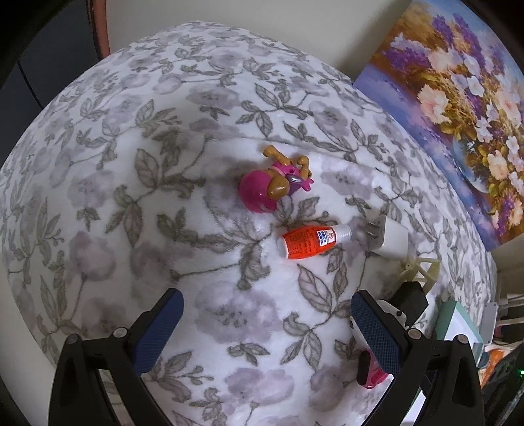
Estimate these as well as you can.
From the viewpoint of someone facing the lens, which side is the white plug adapter on when compared to the orange bottle located at [308, 243], right or left?
Left.
If the image were rotated 180 degrees, which side would the white plug adapter be on, left or right?
Left.
